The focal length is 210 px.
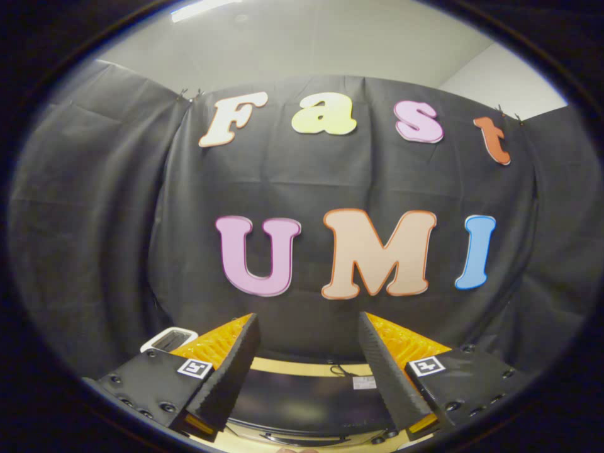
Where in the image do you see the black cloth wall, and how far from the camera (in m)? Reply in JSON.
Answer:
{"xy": [321, 182], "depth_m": 0.644}

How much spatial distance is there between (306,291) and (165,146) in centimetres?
96.7

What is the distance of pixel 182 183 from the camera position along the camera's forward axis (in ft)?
2.425

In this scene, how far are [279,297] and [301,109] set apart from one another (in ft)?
2.638

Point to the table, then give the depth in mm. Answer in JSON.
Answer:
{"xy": [296, 367], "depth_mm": 566}

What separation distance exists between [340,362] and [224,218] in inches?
29.52

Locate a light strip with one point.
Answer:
[202, 9]

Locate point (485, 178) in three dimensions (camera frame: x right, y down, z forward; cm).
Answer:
(71.4, -22.8, 54.7)

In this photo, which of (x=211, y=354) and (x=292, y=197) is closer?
(x=211, y=354)

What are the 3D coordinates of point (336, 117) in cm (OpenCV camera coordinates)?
(12.0, -46.9, 66.1)

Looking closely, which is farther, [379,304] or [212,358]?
[379,304]

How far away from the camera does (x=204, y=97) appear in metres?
0.802

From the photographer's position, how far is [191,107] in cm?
80.9

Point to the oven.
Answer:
[309,399]

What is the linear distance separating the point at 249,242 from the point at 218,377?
63.4cm

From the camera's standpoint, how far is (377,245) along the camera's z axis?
609mm

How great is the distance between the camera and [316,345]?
2.072 feet

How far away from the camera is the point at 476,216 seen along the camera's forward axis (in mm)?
556

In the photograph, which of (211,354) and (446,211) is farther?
(446,211)

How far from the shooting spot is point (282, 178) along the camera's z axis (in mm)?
667

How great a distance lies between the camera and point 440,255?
583 millimetres
